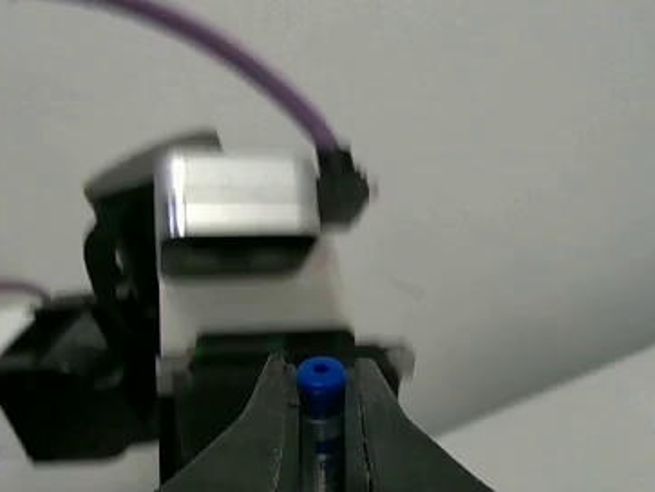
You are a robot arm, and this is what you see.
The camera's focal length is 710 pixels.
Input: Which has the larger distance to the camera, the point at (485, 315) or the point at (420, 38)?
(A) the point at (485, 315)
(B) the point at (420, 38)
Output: (A)
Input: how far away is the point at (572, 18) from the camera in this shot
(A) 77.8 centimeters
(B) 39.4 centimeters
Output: (A)
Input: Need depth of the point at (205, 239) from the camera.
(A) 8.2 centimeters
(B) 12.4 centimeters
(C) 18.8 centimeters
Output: (C)
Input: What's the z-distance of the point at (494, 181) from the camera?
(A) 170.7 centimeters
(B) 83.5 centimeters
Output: (B)
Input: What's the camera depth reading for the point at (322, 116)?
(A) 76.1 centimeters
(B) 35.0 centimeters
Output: (A)
